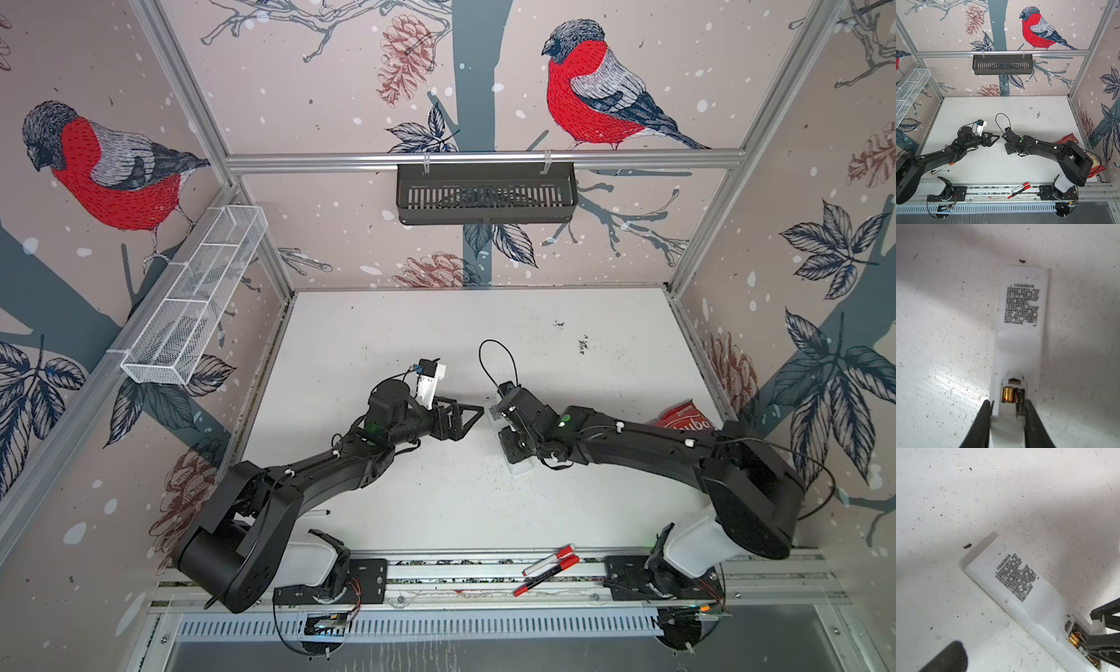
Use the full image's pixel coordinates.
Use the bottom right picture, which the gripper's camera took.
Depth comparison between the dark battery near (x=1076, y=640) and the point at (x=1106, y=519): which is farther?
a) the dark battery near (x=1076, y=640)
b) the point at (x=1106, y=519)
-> b
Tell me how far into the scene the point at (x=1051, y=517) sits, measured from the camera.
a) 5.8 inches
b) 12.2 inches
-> b
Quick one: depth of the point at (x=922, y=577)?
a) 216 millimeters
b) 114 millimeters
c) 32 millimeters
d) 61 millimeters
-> a
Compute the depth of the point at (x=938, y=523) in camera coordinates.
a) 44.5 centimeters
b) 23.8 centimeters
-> b
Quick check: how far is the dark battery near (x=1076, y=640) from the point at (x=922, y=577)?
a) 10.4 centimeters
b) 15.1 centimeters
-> b
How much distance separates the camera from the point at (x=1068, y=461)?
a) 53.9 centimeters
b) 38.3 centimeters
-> b
